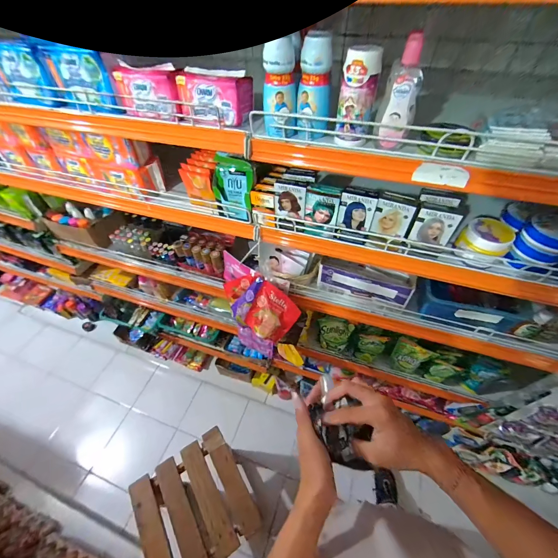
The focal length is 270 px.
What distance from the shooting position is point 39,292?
1.67 meters

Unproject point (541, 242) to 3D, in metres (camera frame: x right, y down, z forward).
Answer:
(0.428, -0.060, 0.436)

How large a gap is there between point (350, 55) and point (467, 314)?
544mm

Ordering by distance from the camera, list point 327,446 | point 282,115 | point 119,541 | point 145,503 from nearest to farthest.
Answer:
point 327,446
point 282,115
point 145,503
point 119,541

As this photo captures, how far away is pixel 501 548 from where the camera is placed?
29.7 cm

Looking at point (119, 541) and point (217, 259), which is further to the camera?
point (119, 541)

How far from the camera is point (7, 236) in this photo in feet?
3.74

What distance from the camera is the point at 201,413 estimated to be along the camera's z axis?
1.43 meters

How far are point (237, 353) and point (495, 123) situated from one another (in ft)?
3.66

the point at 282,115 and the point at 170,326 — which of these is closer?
the point at 282,115

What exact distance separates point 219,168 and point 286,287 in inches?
12.91

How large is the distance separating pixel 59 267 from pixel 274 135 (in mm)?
1259

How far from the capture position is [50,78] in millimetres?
518

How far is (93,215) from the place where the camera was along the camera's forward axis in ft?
3.25

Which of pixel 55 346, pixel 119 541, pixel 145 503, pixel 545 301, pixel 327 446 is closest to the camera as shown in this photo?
pixel 327 446

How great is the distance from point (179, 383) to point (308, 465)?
1.37m

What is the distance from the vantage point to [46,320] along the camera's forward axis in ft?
5.46

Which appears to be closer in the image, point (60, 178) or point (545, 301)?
point (545, 301)

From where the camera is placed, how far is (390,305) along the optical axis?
25.71 inches

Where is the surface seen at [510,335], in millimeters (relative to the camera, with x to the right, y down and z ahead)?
(511, 124, 589)

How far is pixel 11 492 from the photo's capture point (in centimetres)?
111.3

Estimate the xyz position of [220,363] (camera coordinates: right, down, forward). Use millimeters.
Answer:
(-299, 437, 1369)

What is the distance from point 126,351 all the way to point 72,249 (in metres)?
0.77
